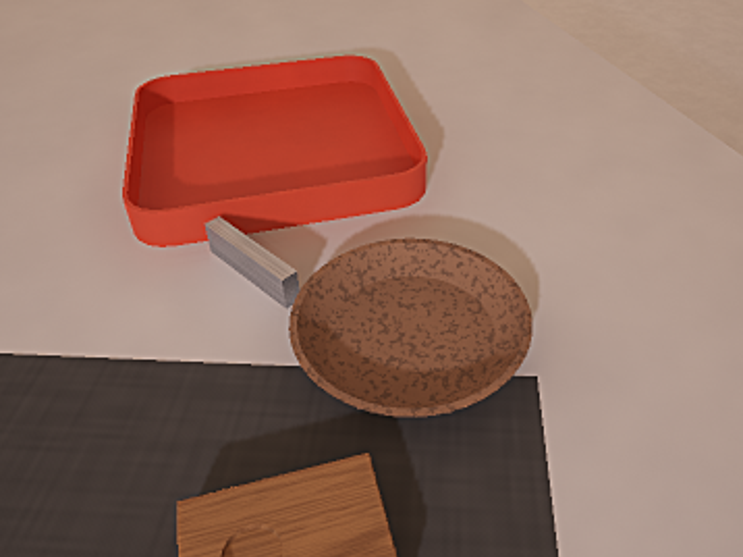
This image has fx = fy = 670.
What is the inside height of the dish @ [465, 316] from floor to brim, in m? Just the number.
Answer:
0.013
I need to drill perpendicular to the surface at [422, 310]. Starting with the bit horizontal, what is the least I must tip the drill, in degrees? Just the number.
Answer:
90
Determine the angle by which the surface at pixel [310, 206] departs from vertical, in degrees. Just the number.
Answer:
0
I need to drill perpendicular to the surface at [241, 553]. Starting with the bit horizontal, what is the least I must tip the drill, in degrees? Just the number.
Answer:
89
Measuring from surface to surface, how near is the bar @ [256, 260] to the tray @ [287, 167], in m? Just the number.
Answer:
0.006
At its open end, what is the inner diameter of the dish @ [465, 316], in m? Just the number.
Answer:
0.110
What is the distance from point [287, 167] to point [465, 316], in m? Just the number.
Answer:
0.183
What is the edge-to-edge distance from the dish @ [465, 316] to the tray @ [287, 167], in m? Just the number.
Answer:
0.050
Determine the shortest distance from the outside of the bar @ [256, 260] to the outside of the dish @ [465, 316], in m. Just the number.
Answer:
0.007
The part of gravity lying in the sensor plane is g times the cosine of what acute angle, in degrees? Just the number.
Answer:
42
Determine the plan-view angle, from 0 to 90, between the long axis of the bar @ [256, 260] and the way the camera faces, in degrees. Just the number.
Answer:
43
